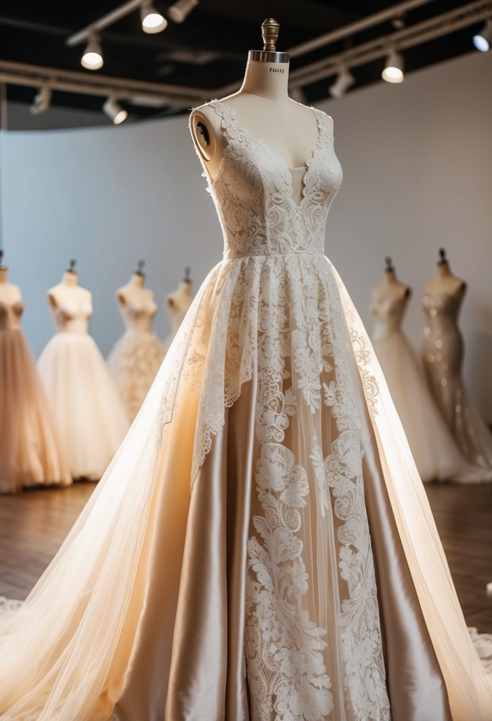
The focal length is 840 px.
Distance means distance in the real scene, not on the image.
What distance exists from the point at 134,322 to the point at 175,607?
5.84 metres

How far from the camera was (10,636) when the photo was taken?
262cm

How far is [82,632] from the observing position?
229 cm

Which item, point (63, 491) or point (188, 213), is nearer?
point (63, 491)

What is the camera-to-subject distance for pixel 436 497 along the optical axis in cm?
568

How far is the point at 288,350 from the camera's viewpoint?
2.23 meters

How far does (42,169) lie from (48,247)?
2.94ft

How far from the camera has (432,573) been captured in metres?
2.38

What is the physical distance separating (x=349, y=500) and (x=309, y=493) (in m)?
0.11

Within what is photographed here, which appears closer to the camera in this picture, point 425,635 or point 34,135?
point 425,635

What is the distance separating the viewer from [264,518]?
2133 millimetres

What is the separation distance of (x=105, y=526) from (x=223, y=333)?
668 mm

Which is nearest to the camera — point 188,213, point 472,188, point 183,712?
point 183,712

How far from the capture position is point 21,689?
2.36m

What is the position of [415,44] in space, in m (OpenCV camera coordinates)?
(1.51, -2.82, 7.48)

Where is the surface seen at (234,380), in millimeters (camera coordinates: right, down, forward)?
(-30, 54, 2223)

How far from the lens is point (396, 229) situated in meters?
8.05

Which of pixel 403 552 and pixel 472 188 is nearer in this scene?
pixel 403 552

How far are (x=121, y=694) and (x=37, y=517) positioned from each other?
307 centimetres

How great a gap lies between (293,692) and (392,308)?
5227mm

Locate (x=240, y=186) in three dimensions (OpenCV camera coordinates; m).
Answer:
(-0.02, -0.48, 2.31)

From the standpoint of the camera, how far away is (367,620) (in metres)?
2.13

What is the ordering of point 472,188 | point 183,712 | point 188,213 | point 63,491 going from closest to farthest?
point 183,712 < point 63,491 < point 472,188 < point 188,213
